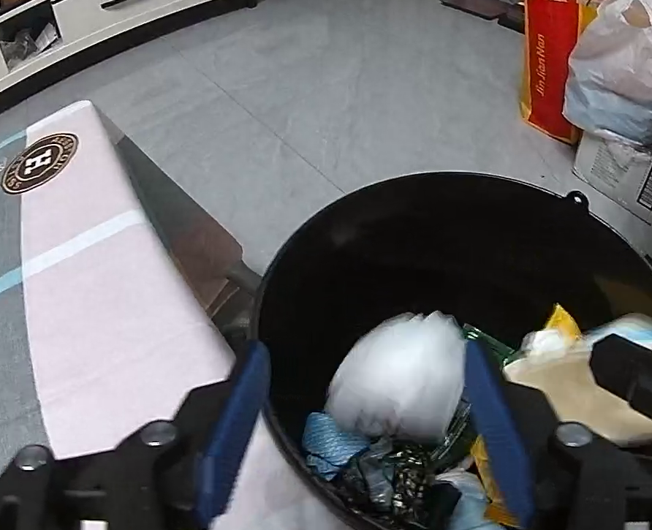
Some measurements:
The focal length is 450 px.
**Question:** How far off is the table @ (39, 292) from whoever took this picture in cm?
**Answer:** 24.1 cm or so.

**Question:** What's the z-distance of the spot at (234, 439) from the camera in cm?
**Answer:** The camera is 9.0 cm from the spot at (234, 439).

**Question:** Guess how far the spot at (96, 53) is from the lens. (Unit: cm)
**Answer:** It's 146.1 cm away.

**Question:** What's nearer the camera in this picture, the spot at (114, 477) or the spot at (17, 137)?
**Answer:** The spot at (114, 477) is the nearer one.

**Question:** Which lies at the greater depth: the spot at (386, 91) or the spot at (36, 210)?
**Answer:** The spot at (386, 91) is more distant.

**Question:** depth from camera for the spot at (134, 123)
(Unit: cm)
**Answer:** The camera is 116.7 cm from the spot at (134, 123).

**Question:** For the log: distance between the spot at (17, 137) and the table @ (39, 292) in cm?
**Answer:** Looks like 23.6 cm.

